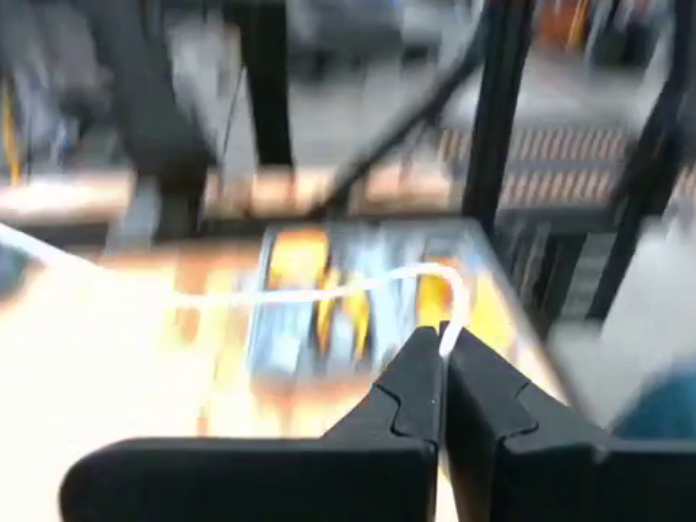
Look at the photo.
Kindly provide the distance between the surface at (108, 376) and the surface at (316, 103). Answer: 119 in
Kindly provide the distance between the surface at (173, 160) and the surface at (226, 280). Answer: 6 in
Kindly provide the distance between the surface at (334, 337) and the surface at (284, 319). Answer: 2 in
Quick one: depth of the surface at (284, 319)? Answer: 19 in
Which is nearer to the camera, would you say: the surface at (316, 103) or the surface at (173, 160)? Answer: the surface at (173, 160)
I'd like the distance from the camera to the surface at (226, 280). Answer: 21 in
